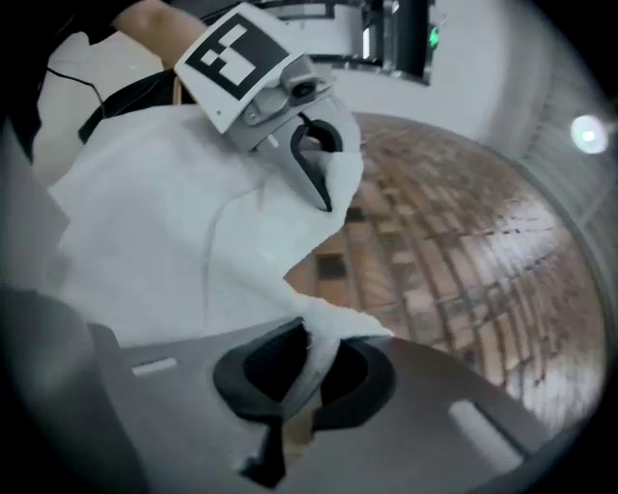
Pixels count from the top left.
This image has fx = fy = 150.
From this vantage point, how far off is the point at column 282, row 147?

11.4 centimetres

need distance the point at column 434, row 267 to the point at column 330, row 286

18.1 centimetres

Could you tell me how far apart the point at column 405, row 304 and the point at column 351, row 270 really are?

9.2 centimetres

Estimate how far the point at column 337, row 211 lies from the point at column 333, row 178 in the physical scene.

3.7 centimetres

